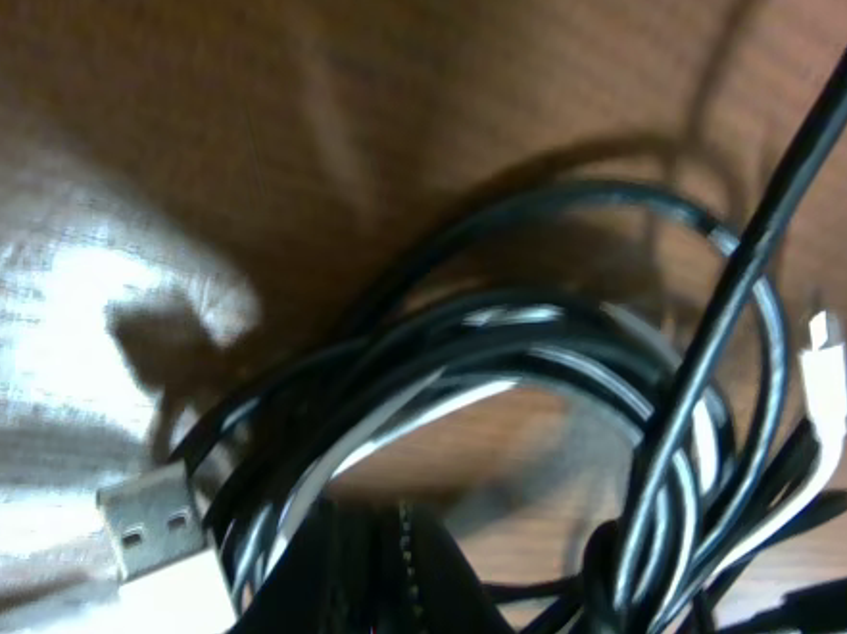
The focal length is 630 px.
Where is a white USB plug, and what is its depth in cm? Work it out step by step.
Location: (156, 523)
Edges: (121, 580), (216, 551)
Size in pixels = sqrt((216 - 121)^2 + (580 - 551)^2) = 99 px
Real size ≈ 1.3 cm
Distance from the camera = focal length * real size / size in pixels = 630 * 1.3 / 99 = 8.3 cm
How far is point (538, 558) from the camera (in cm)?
17.7
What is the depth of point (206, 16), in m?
0.070
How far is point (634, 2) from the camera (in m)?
0.085
